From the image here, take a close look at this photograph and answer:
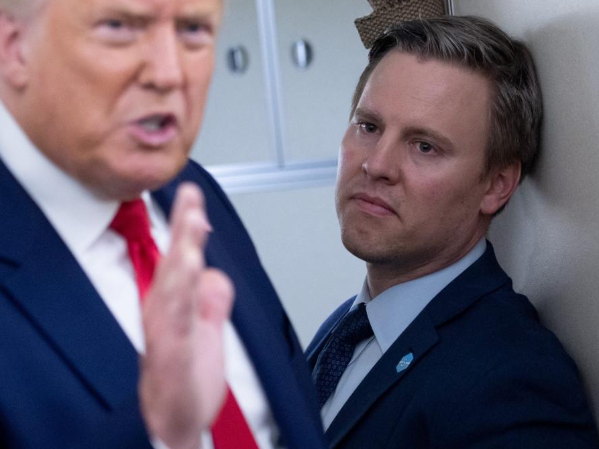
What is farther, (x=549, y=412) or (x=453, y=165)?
(x=453, y=165)

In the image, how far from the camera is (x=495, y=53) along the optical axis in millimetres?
1632

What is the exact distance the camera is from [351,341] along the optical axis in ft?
5.47

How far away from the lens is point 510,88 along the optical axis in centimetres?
162

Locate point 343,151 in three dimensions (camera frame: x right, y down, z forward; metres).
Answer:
(0.09, -0.14, 1.71)

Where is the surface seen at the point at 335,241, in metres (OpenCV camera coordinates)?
(0.17, 0.08, 4.09)

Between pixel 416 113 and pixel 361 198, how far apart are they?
18 cm

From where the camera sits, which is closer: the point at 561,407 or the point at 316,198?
the point at 561,407

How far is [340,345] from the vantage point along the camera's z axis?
1669 millimetres

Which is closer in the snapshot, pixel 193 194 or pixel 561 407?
pixel 193 194

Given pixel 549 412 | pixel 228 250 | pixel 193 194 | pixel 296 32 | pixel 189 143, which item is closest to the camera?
pixel 193 194

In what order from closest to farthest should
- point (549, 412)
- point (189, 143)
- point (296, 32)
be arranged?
point (189, 143) < point (549, 412) < point (296, 32)

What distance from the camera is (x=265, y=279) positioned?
3.44ft

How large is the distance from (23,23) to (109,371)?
0.28 metres

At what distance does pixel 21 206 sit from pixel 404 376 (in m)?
0.89

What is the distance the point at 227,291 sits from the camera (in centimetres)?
59

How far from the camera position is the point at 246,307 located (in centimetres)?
91

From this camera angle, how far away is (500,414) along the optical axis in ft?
4.42

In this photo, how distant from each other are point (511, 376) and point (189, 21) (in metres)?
0.90

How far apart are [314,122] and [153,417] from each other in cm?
355

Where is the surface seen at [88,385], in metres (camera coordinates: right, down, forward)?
(-0.17, 0.13, 0.71)

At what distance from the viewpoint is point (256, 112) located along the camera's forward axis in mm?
4125

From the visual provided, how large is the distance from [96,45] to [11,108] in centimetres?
11
